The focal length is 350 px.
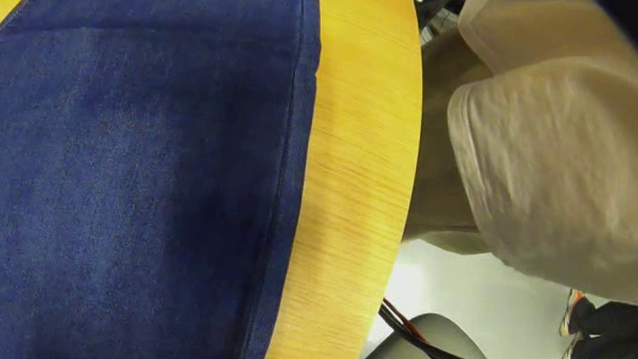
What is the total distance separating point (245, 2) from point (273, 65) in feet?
0.189

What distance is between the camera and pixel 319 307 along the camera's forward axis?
13.8 centimetres

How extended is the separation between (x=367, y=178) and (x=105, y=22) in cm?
16.9

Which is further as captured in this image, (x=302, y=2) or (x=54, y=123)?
(x=302, y=2)

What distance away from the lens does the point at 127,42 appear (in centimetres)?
14.6

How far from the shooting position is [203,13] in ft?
0.540

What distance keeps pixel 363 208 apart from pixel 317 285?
0.146 ft

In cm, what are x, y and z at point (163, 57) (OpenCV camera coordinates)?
(-7.0, -7.3, 14.9)

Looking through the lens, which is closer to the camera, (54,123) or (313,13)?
(54,123)

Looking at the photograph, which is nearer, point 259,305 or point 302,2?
point 259,305

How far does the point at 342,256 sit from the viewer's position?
0.147 metres

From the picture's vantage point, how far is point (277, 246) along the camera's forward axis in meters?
0.138

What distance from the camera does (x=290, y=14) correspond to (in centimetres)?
18.1

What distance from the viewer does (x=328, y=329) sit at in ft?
0.447

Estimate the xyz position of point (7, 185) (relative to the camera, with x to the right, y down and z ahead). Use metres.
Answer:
(-0.139, -0.004, 0.107)

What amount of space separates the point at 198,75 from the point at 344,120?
0.240 ft

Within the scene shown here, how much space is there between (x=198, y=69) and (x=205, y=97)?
0.020 metres

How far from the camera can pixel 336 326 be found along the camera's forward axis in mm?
138

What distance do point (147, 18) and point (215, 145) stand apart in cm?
10.0

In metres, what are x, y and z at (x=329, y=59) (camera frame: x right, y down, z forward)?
(0.011, -0.073, 0.176)

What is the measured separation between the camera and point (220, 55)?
157 mm
